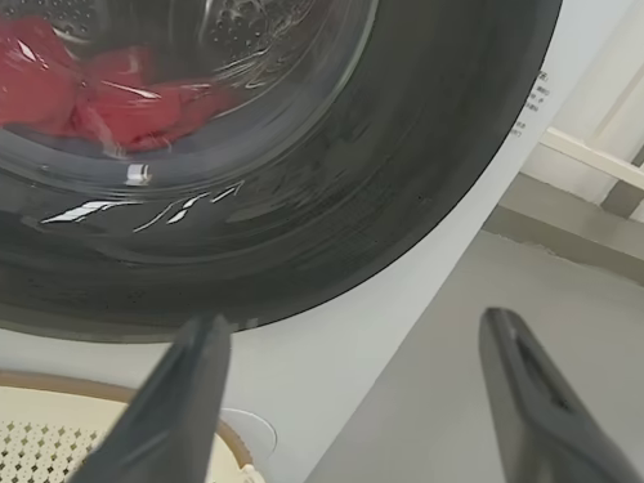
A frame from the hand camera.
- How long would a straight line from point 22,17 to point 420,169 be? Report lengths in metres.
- 0.271m
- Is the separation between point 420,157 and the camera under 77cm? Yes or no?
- Yes
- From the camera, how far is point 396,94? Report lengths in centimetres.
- 35.4cm
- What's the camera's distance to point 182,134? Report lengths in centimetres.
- 43.5cm
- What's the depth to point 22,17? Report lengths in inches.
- 16.0in
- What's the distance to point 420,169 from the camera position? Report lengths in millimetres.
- 373mm
